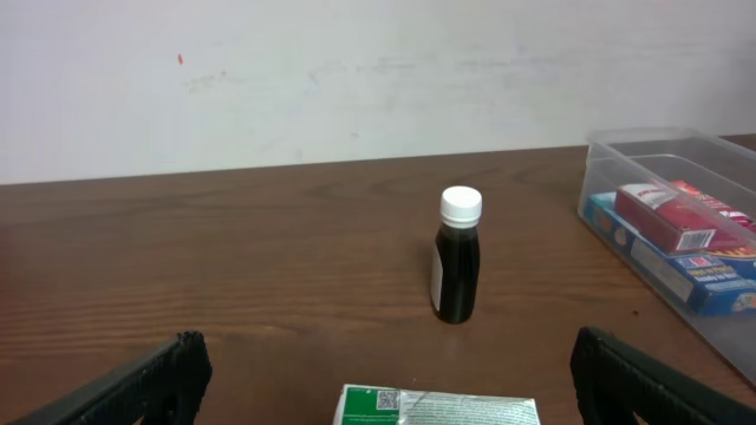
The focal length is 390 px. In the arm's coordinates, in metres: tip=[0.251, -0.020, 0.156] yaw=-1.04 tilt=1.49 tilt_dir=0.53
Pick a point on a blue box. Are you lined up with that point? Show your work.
Blue box: pixel (697, 278)
Where the gripper would land if it went straight down: below the image
Offset right in the image ≈ 0.250 m
Offset up in the image ≈ 0.170 m
Image right, in the arm's axes = (cos(yaw), sin(yaw)) = (cos(-1.04), sin(-1.04)) = (0.506, -0.862)
Image up, in the arm's axes = (-sin(yaw), cos(yaw)) = (0.862, 0.506)
Move = offset right × image right + offset up × image up = 0.250 × (0.506, -0.862) + 0.170 × (0.862, 0.506) = (0.273, -0.129) m
Goal = tip + move = (0.251, -0.020) + (0.273, -0.129) = (0.524, -0.149) m
Length of the move = √(0.273² + (-0.129)²) = 0.302 m
Lined up (within 0.02 m)? 0.302 ≥ 0.02, so no
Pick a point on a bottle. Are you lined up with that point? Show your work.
Bottle: pixel (455, 249)
Where the gripper would land if it went straight down: below the image
Offset right in the image ≈ 0.055 m
Offset up in the image ≈ 0.172 m
Image right, in the arm's axes = (cos(yaw), sin(yaw)) = (cos(-1.04), sin(-1.04)) = (0.506, -0.862)
Image up, in the arm's axes = (-sin(yaw), cos(yaw)) = (0.862, 0.506)
Move = offset right × image right + offset up × image up = 0.055 × (0.506, -0.862) + 0.172 × (0.862, 0.506) = (0.176, 0.040) m
Goal = tip + move = (0.251, -0.020) + (0.176, 0.040) = (0.427, 0.020) m
Length of the move = √(0.176² + 0.040²) = 0.180 m
Lined up (within 0.02 m)? 0.180 ≥ 0.02, so no
